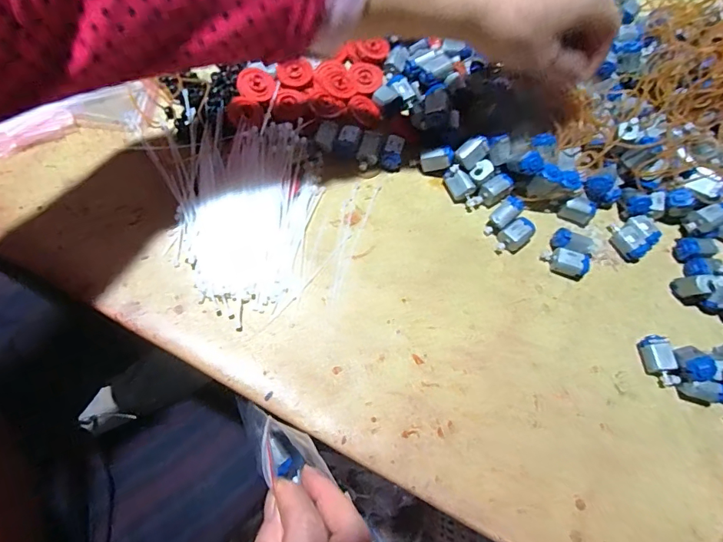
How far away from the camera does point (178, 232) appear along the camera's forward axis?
1.125 ft

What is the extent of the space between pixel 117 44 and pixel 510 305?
32.0 cm

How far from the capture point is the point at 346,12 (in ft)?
0.843

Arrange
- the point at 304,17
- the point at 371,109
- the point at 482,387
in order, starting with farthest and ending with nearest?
the point at 371,109 → the point at 482,387 → the point at 304,17

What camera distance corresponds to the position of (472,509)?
310mm

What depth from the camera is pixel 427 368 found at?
13.55 inches

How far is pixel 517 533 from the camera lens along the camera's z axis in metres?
0.310

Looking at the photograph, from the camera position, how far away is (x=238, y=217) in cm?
34.7

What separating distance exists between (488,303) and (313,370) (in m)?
0.150

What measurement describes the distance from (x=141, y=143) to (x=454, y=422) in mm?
330

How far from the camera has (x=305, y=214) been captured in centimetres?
37.2

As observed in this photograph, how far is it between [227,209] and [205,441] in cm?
27.3

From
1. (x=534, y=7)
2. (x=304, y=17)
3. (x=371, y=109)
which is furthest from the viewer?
(x=371, y=109)

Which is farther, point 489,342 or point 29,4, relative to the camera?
point 489,342

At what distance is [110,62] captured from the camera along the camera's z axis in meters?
0.225

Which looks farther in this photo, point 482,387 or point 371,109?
point 371,109

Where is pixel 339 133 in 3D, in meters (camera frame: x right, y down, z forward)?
(-0.019, -0.118, 0.391)

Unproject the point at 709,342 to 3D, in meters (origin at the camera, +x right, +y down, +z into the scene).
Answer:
(0.279, 0.058, 0.392)

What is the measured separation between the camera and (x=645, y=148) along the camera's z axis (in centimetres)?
39.8

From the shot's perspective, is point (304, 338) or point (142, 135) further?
point (142, 135)

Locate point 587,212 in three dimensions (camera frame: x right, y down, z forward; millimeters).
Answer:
(191, -50, 405)

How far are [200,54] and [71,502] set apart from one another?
39.4 cm

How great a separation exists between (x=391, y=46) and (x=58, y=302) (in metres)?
0.403
